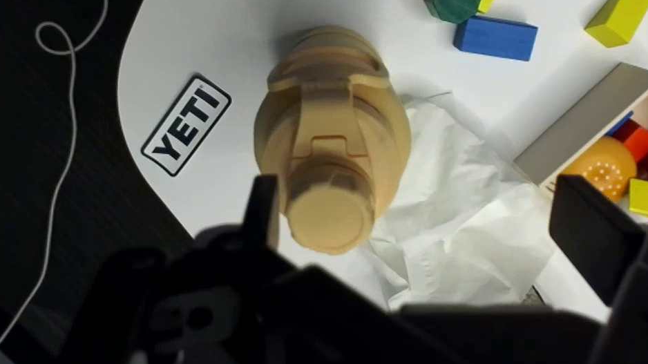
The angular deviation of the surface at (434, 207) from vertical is 60°.
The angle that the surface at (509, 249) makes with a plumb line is 61°.
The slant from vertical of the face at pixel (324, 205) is 89°.
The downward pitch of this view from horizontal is 66°.
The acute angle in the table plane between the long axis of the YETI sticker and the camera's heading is 38°.
